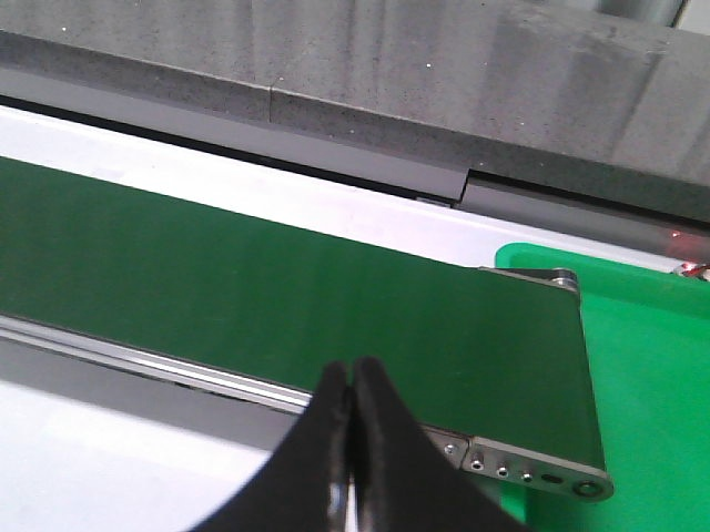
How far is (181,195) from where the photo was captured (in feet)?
1.831

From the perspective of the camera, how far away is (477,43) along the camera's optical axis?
76.0cm

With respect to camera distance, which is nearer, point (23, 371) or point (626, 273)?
point (23, 371)

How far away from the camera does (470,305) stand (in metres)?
0.389

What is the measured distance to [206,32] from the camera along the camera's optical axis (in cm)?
64.4

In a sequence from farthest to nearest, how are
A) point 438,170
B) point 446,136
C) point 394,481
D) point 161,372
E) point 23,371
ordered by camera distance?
point 438,170
point 446,136
point 23,371
point 161,372
point 394,481

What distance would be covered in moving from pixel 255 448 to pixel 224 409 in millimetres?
36

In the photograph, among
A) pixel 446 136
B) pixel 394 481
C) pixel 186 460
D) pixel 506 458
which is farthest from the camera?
pixel 446 136

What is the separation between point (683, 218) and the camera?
57.0 centimetres

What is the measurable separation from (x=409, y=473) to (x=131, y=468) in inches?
12.54

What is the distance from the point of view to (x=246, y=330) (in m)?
0.344

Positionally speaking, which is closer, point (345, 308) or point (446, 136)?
point (345, 308)

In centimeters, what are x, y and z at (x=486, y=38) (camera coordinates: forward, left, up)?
(78.3, -19.3, 30.6)

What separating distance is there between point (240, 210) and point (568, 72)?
18.62 inches

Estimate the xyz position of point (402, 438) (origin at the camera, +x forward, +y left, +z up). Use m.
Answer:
(0.080, -0.007, -0.027)

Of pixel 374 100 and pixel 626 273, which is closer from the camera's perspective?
pixel 626 273

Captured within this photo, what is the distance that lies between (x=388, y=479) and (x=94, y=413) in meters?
0.346

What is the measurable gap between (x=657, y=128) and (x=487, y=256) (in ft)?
0.860

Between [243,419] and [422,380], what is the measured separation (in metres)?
0.128

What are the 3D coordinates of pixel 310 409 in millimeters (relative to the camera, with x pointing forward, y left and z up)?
(91, 7, -26)

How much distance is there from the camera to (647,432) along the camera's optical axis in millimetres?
406

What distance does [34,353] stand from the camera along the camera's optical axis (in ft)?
1.276

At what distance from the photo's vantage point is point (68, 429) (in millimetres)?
350
